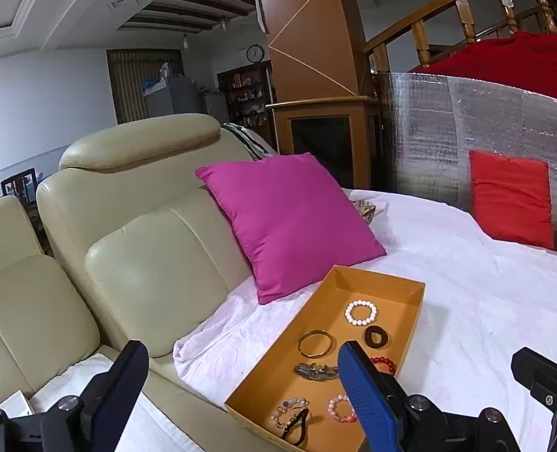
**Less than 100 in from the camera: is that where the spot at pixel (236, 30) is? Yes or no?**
no

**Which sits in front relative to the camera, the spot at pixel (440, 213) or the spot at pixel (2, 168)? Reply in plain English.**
In this photo, of the spot at pixel (440, 213) and the spot at pixel (2, 168), the one closer to the camera is the spot at pixel (440, 213).

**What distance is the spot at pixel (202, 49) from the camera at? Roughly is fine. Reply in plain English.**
The distance between the lens and the spot at pixel (202, 49) is 200 in.

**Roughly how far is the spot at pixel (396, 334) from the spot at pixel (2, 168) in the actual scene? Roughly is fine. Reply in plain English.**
The vector from the spot at pixel (396, 334) to the spot at pixel (2, 168) has a length of 161 in.

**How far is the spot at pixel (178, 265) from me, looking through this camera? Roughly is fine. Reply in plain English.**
Seen from the camera, the spot at pixel (178, 265) lies at a depth of 23 in.

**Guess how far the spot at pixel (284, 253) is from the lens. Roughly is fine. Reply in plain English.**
Along the camera's viewing axis, the spot at pixel (284, 253) is 24 in out.

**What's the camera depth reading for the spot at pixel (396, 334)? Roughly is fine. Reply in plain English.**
The distance between the camera and the spot at pixel (396, 334) comes out to 18 in.

